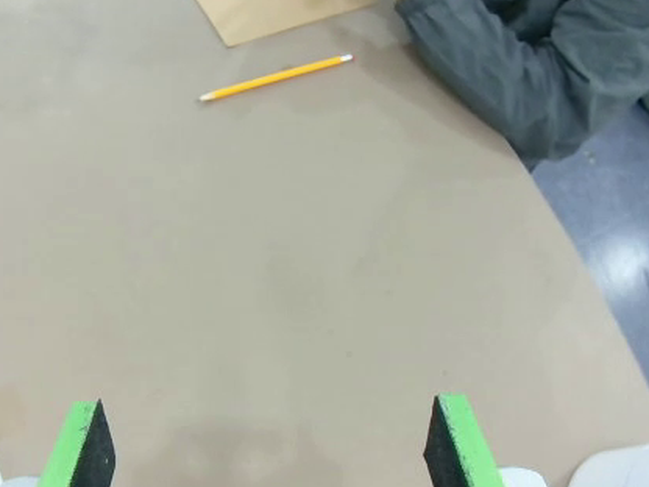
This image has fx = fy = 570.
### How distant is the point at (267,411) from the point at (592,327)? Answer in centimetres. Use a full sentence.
Taking depth into account, the point at (592,327) and the point at (267,411) are 34.0 centimeters apart.

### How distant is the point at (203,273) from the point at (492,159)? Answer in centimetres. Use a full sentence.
Taking depth into account, the point at (492,159) and the point at (203,273) are 32.9 centimeters apart.

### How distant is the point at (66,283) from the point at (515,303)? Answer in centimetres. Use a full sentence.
Taking depth into account, the point at (515,303) and the point at (66,283) are 42.1 centimeters apart.

